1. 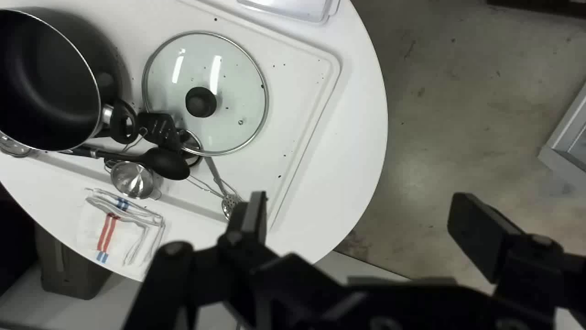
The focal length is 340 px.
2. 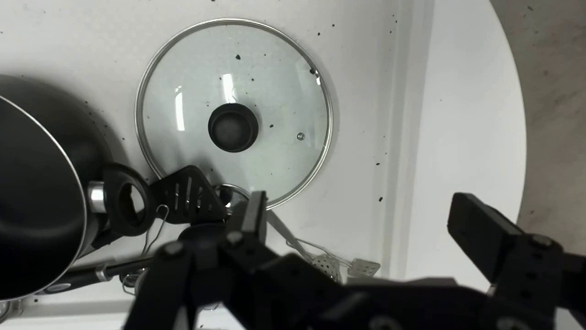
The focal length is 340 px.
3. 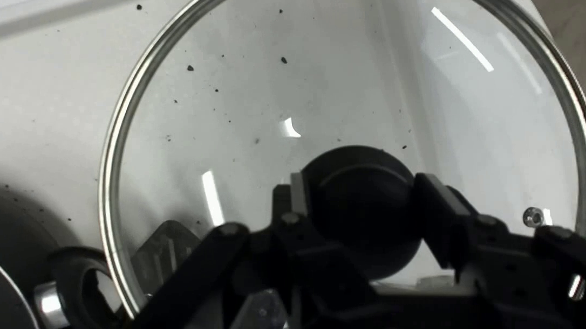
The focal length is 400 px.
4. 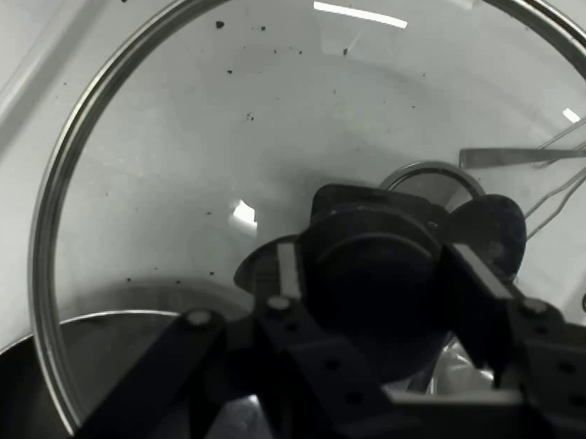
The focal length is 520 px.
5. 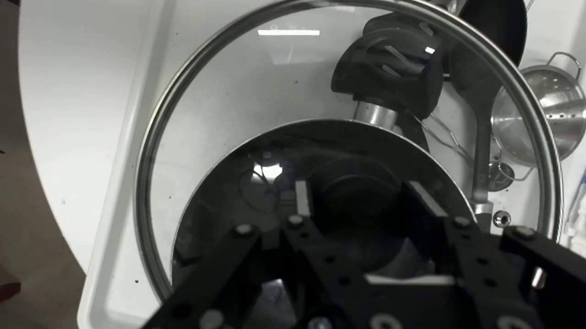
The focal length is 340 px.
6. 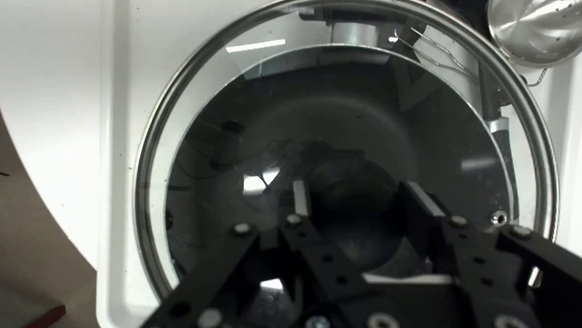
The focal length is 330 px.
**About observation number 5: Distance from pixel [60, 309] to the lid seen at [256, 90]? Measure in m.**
1.190

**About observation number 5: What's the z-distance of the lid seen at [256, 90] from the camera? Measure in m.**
0.356

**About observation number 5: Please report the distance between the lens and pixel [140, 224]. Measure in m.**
0.212

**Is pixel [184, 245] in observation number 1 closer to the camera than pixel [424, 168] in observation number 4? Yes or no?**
Yes

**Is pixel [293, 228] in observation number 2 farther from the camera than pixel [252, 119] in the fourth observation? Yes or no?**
Yes

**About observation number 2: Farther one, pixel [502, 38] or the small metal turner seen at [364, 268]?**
small metal turner seen at [364, 268]

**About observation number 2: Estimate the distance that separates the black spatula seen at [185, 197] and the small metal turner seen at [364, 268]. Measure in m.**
0.277

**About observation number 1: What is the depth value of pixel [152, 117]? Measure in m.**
0.658

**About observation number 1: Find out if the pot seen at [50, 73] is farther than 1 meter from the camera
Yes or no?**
No

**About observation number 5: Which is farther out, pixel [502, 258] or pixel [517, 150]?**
pixel [517, 150]

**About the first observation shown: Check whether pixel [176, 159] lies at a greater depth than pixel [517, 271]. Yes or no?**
Yes

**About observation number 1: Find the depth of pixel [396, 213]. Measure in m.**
1.658

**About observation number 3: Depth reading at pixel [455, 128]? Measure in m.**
0.413

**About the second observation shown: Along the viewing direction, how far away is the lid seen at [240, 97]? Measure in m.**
0.418

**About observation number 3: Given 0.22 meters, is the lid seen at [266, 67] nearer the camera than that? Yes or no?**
No

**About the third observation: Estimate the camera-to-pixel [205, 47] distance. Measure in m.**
0.362

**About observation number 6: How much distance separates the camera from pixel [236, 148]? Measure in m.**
0.205

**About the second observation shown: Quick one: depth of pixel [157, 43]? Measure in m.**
0.398

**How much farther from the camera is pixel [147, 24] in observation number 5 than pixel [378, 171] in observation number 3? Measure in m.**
0.186

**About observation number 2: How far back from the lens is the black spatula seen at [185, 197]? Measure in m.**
0.424

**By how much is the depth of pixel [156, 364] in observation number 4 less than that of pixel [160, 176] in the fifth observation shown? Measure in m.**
0.260

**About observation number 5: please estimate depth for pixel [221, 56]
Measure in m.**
0.353

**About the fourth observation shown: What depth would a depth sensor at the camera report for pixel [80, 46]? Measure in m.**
0.355

